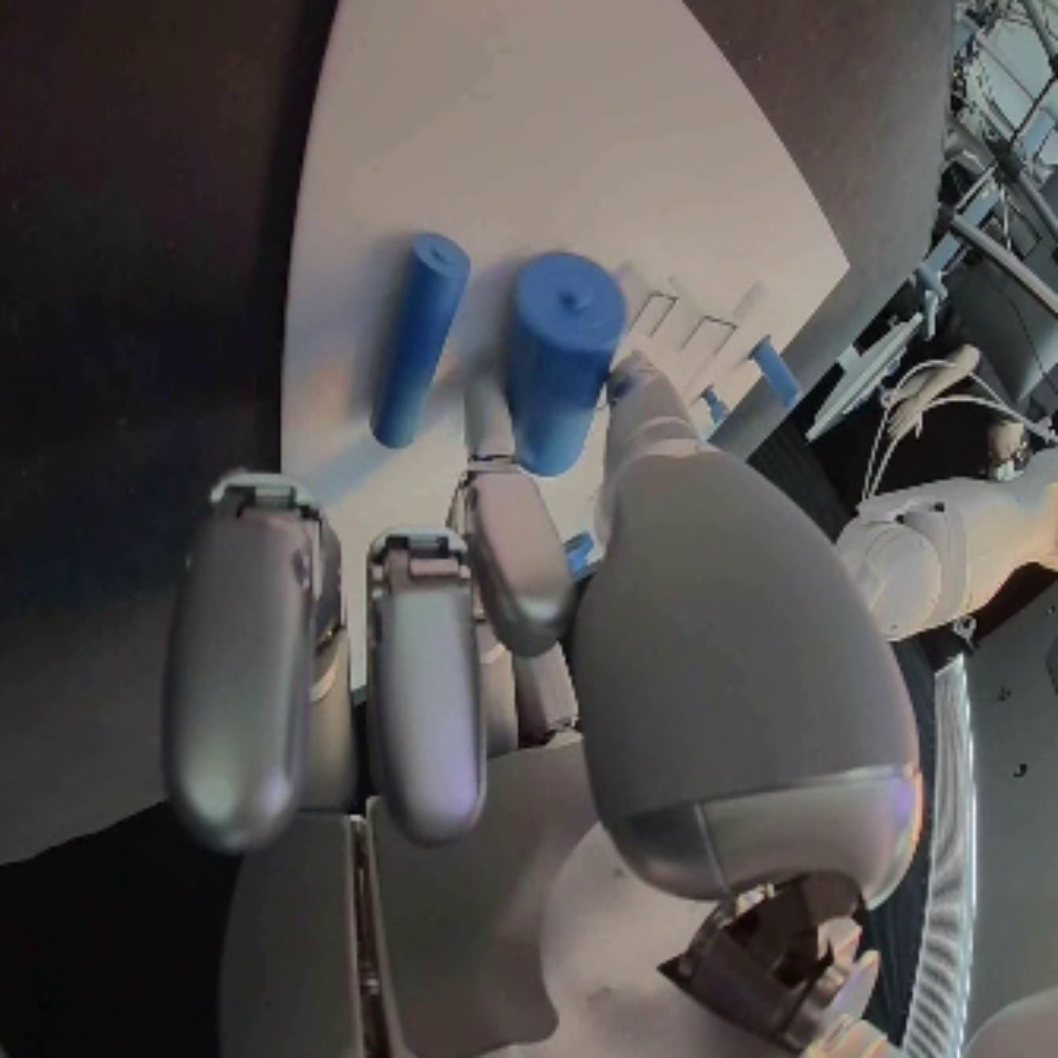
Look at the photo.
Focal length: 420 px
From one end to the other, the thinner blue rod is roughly 0.048 meters.
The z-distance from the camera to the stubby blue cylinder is 0.109 meters.
